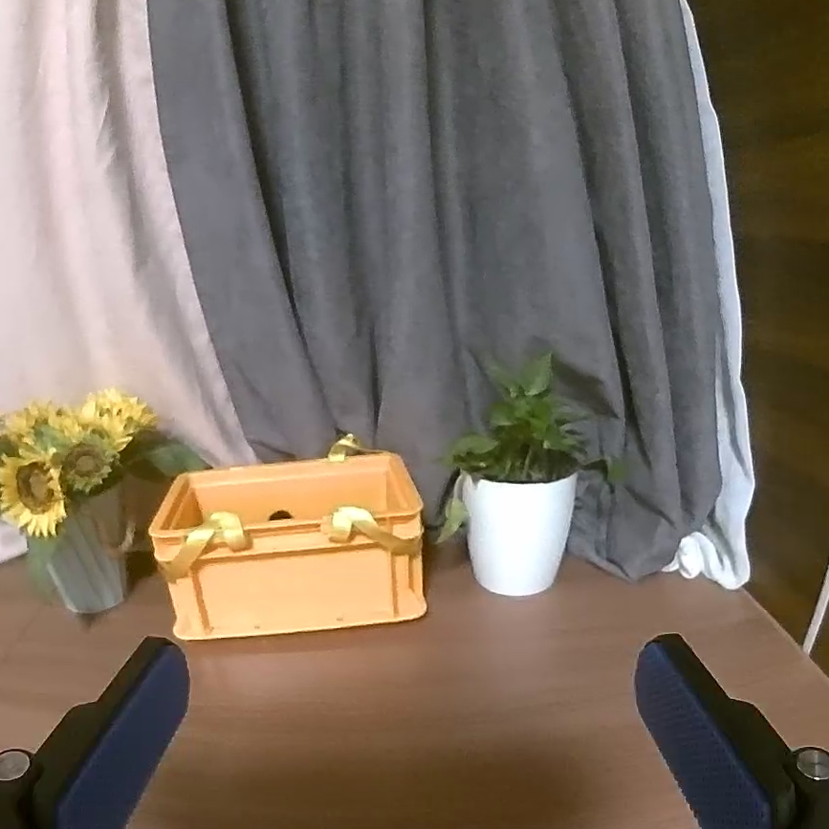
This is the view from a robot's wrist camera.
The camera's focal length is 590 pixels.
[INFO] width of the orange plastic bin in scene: 28.0 cm.
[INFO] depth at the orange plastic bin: 59.5 cm.
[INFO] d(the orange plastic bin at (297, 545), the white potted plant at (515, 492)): 23.9 cm.
